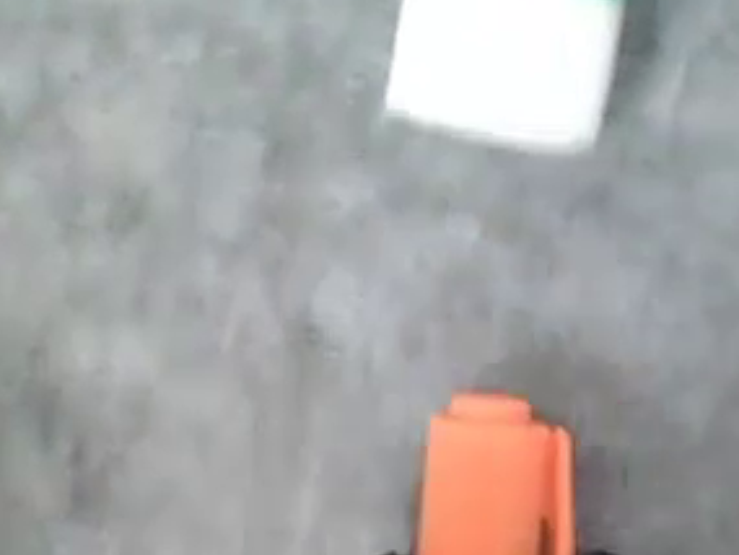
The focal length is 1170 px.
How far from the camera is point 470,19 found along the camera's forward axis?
0.360 ft

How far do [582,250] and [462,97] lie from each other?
2.5 cm

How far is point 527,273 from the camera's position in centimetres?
12.8

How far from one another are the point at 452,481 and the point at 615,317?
0.028 m

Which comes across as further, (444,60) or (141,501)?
(141,501)

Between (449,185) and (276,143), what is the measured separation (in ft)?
0.063

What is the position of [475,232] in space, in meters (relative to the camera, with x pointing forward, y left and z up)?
(0.129, -0.011, 0.005)

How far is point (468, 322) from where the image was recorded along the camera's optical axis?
12.9 cm

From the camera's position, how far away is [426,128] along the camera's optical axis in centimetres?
12.9

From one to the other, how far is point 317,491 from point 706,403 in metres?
0.045

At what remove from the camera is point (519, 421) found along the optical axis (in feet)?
0.371

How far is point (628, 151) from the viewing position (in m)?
0.125

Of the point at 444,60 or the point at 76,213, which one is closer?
the point at 444,60

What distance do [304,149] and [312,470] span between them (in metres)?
0.035

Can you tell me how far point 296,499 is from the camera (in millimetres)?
133

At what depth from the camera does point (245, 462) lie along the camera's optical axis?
0.134 m

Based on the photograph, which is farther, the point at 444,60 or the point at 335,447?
the point at 335,447

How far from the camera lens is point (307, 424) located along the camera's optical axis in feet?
0.435

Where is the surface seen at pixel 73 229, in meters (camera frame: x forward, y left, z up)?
(0.137, 0.032, 0.005)

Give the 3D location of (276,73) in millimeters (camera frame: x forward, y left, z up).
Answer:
(132, 10, 22)

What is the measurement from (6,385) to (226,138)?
0.037 m
